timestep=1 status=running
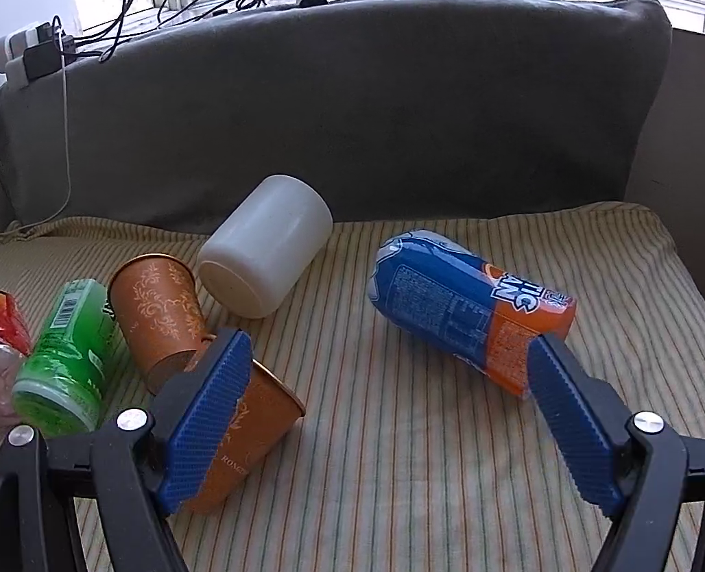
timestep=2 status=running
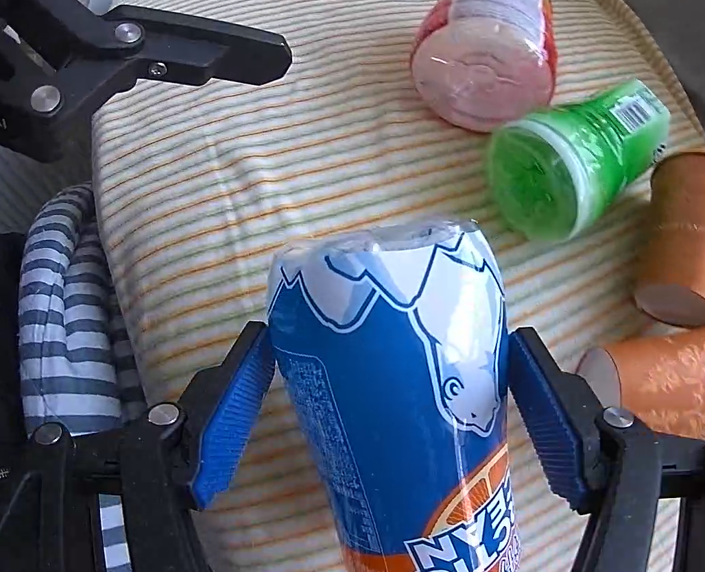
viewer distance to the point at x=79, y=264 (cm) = 26.0
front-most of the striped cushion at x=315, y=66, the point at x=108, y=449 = point at x=108, y=449
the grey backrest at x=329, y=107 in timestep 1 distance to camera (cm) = 34.9
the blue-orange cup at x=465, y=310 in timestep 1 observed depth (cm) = 22.3
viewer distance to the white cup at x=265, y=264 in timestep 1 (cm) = 27.6
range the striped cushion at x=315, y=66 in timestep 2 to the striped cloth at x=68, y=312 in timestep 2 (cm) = 22.6
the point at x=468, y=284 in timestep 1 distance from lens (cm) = 22.6
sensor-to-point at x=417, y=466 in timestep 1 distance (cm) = 21.3
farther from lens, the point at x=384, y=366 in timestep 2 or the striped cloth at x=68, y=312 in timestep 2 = striped cloth at x=68, y=312 in timestep 2
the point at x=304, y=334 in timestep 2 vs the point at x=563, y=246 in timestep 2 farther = point at x=563, y=246 in timestep 2
